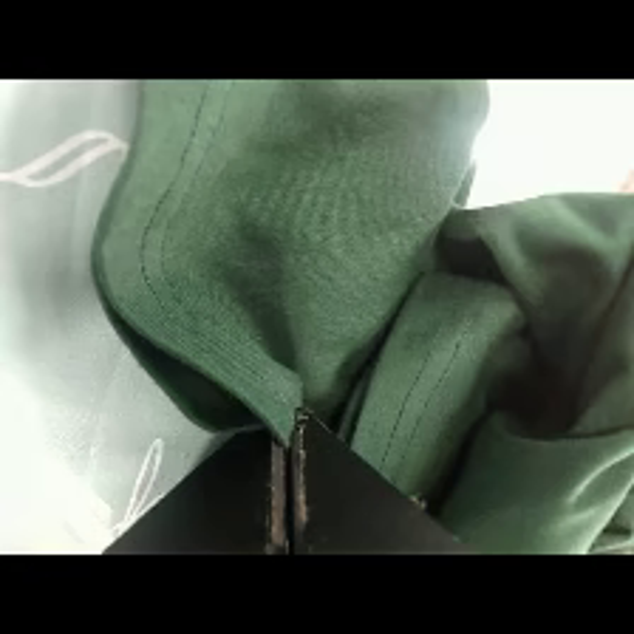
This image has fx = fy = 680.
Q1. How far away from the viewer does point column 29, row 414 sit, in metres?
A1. Roughly 0.153 metres.

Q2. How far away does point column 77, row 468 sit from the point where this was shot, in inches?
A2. I'd estimate 6.8 inches.

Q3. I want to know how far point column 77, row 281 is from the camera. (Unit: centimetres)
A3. Maybe 14.7 centimetres.

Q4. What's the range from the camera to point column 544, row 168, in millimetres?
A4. 331 millimetres, roughly.

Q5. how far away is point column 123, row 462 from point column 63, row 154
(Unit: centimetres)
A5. I get 9.0 centimetres.

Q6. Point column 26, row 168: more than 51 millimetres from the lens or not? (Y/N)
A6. Y

